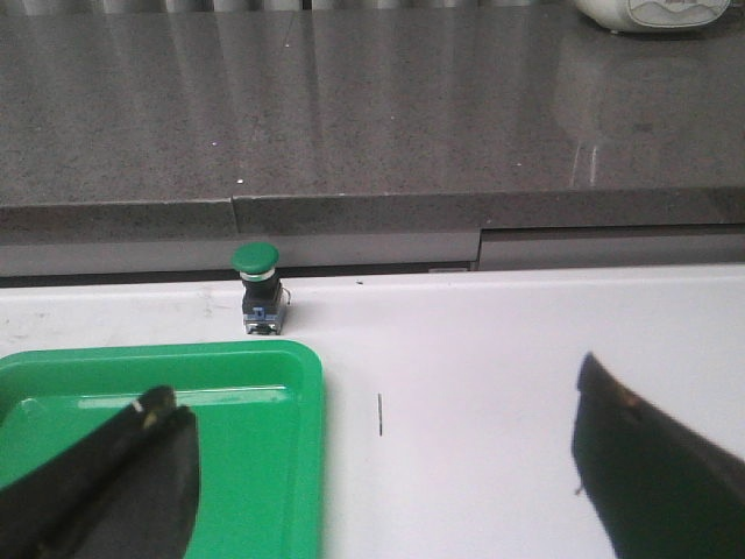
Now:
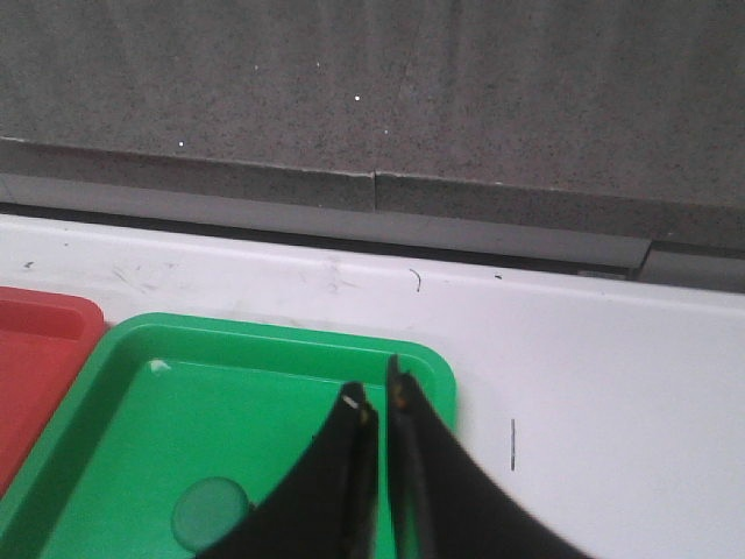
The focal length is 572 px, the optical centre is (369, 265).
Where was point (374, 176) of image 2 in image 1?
[231, 200]
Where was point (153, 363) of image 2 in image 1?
[24, 402]
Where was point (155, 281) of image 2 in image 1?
[25, 331]
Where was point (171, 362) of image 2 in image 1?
[43, 398]
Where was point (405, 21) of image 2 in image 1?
[257, 84]
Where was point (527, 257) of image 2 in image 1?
[384, 264]
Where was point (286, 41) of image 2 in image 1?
[147, 107]
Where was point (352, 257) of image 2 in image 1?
[224, 285]
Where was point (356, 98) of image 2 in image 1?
[213, 143]
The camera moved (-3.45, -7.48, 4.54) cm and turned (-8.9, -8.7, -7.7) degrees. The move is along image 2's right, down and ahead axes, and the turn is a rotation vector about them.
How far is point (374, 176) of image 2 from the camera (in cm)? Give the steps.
Same point in image 1: (231, 200)
Lens distortion: small
With the camera's turn undone = (231, 200) rotated by (8.9, 8.7, 7.7) degrees = (333, 98)
Disparity in y = 98 − 176 = -78 px
Pixels from centre = 98 − 265 = -167 px
Depth = (focal length × move down − pixels from centre × move ahead) ÷ disparity = (572 × (-7.48) − (-167) × 4.54) ÷ (-78) = (-4278.56 − (-758.18)) ÷ (-78) = -3520.38 ÷ (-78) = 45.1 cm
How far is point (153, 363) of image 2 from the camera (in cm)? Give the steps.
Same point in image 1: (24, 402)
Lens distortion: small
With the camera's turn undone = (24, 402) rotated by (8.9, 8.7, 7.7) degrees = (130, 267)
Disparity in y = 267 − 363 = -96 px
Pixels from centre = 267 − 265 = 2 px
Depth = (focal length × move down − pixels from centre × move ahead) ÷ disparity = (572 × (-7.48) − 2 × 4.54) ÷ (-96) = (-4278.56 − 9.08) ÷ (-96) = -4287.64 ÷ (-96) = 44.7 cm
